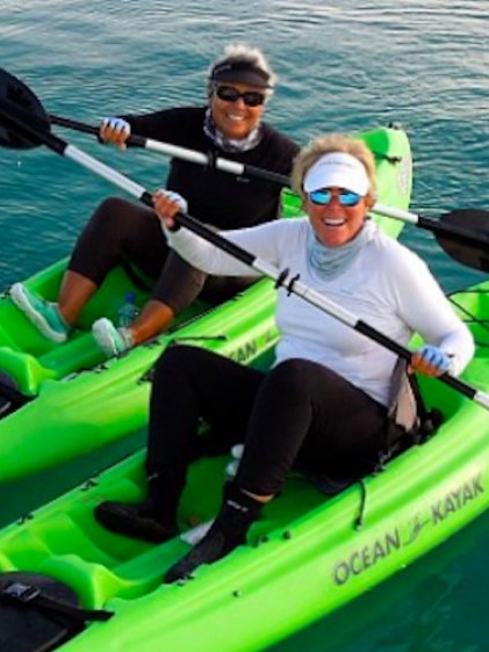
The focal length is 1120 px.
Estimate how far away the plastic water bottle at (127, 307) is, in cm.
668.8
